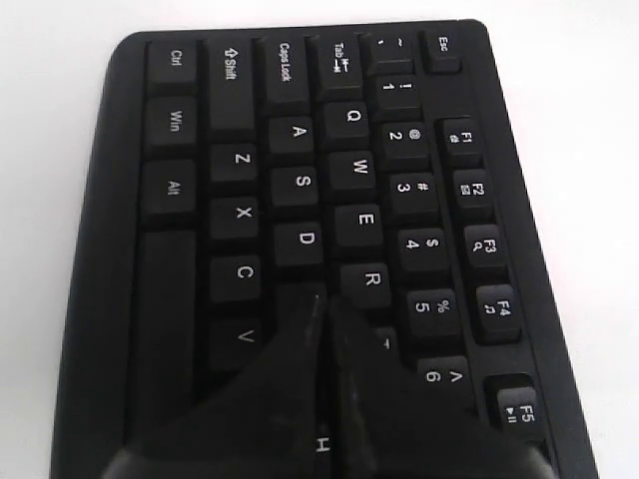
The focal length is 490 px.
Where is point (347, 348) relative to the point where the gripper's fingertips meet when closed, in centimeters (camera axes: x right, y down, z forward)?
(0.4, -1.0, -3.1)

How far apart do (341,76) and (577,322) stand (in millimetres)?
115

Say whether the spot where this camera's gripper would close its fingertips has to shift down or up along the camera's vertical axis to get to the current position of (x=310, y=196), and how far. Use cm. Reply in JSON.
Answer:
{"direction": "up", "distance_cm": 4.1}

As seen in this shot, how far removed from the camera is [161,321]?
140mm

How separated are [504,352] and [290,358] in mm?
84

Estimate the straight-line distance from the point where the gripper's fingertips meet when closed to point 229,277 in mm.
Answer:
40

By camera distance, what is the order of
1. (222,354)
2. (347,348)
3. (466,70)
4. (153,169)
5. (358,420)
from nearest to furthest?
(358,420) < (347,348) < (222,354) < (153,169) < (466,70)

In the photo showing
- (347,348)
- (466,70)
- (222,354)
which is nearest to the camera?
(347,348)

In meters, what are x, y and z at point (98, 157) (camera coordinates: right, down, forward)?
(-0.072, -0.021, 0.162)

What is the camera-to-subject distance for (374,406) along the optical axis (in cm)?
6.8

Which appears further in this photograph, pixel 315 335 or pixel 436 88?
pixel 436 88

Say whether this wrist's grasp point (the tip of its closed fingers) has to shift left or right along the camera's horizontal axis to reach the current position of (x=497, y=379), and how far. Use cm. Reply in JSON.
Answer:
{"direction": "right", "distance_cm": 4.9}

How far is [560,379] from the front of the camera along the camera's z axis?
140 mm

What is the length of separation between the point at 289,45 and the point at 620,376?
0.158 meters

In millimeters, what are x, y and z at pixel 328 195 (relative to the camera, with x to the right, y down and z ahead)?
(3, -8, 157)

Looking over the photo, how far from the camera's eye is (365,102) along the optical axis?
172 millimetres

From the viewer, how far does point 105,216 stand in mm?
154

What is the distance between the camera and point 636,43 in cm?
20.6

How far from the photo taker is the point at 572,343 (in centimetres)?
16.3

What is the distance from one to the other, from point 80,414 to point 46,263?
0.051 metres

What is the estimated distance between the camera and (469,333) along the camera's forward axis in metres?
0.144

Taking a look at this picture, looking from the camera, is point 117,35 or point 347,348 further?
point 117,35

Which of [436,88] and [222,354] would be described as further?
[436,88]

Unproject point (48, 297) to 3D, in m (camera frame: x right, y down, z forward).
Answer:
(-0.084, 0.024, 0.154)

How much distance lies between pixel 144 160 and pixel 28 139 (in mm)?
48

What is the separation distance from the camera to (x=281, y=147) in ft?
0.527

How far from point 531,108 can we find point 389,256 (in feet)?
0.296
